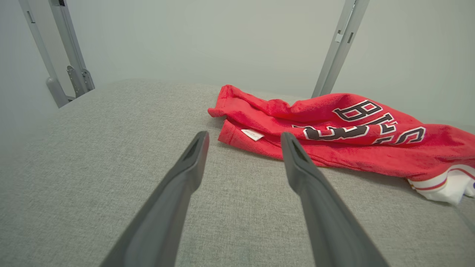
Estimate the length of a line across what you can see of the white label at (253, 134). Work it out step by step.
Real size ≈ 2.9 cm
Edges: (241, 129), (260, 138)
Size in the image = sqrt((260 - 241)^2 + (138 - 129)^2) = 21 px
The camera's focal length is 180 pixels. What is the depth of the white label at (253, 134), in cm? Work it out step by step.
Depth = focal length * real size / size in the image = 180 * 2.9 / 21 = 24.9 cm
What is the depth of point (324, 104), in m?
0.274
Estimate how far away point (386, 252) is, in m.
0.166
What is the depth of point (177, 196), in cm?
6.9
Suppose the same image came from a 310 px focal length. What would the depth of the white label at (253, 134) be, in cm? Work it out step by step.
Depth = focal length * real size / size in the image = 310 * 2.9 / 21 = 42.8 cm
